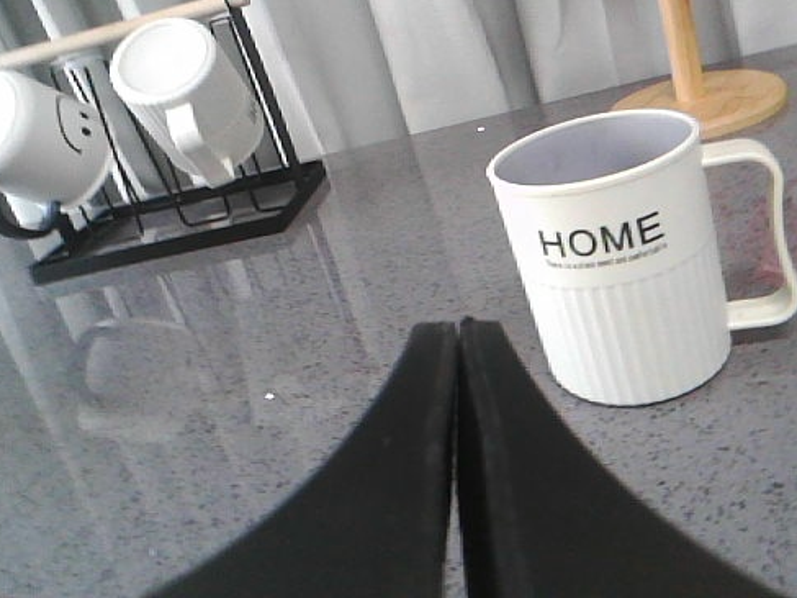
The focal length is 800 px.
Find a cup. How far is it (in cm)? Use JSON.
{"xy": [603, 203], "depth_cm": 28.1}
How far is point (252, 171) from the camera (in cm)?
73.3
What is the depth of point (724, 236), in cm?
42.6
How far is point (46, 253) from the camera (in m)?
0.713
